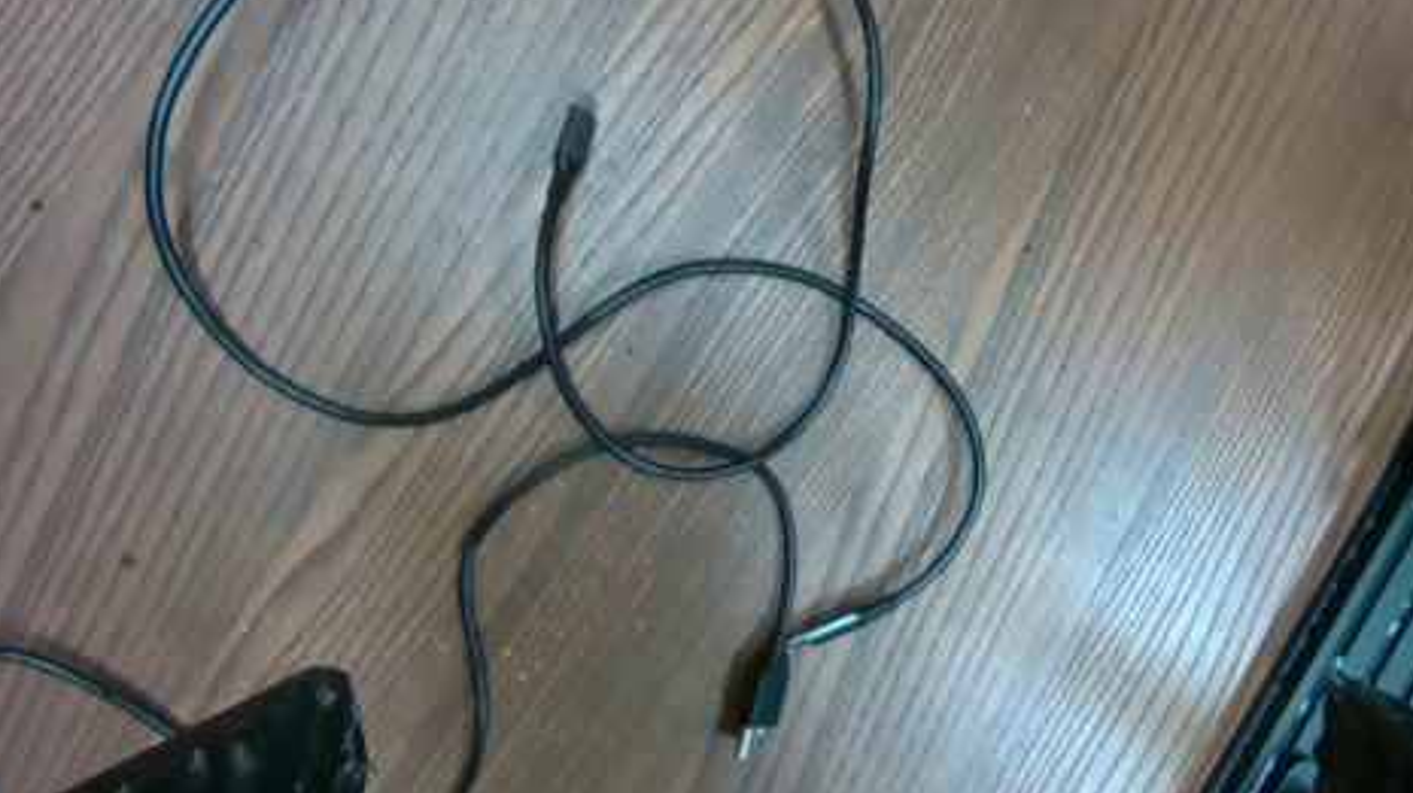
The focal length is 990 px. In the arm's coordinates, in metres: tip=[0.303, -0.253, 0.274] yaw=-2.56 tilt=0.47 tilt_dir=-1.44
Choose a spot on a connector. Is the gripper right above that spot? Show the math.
Connector: pixel (767, 706)
Spot straight below the gripper: (688, 440)
Error right in the picture ≈ 0.029 m
Error up in the picture ≈ -0.100 m
Picture right, in the arm's axes = (cos(yaw), sin(yaw)) = (cos(-2.56), sin(-2.56)) = (-0.836, -0.549)
Picture up, in the arm's axes = (-sin(yaw), cos(yaw)) = (0.549, -0.836)
Move = error right * picture right + error up * picture up = 0.029 * (-0.836, -0.549) + (-0.100) * (0.549, -0.836) = (-0.079, 0.068) m
New position = tip + move = (0.303, -0.253) + (-0.079, 0.068) = (0.224, -0.185) m
Distance to move = sqrt((-0.079)^2 + 0.068^2) = 0.104 m
Lined up (within 0.02 m)? 0.104 >= 0.02, so no
